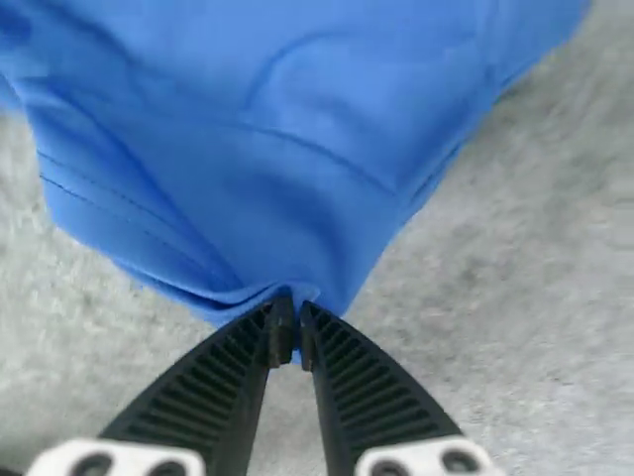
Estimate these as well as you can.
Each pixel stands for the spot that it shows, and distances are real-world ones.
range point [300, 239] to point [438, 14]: 4 inches
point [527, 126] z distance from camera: 7 inches
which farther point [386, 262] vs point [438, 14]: point [386, 262]
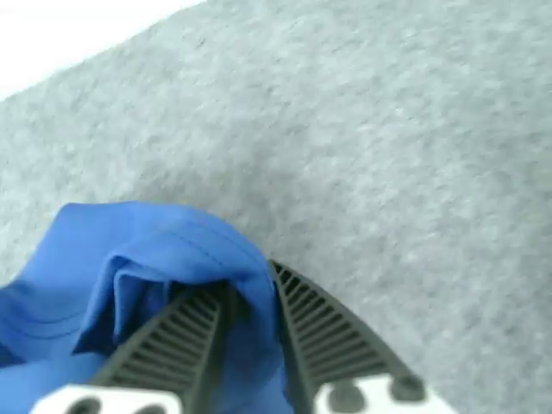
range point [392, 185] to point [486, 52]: 6 inches
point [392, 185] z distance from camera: 10 inches
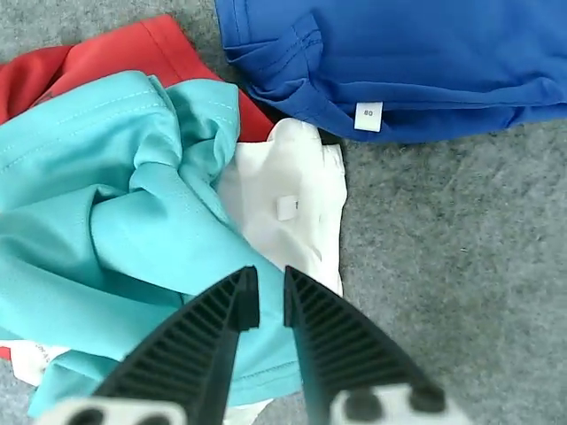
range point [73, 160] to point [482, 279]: 10 inches
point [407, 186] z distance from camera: 10 inches
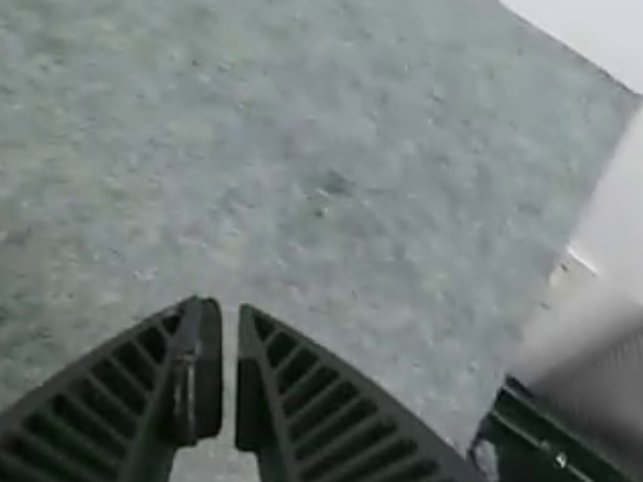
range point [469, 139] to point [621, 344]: 17 inches
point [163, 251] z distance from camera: 13 inches
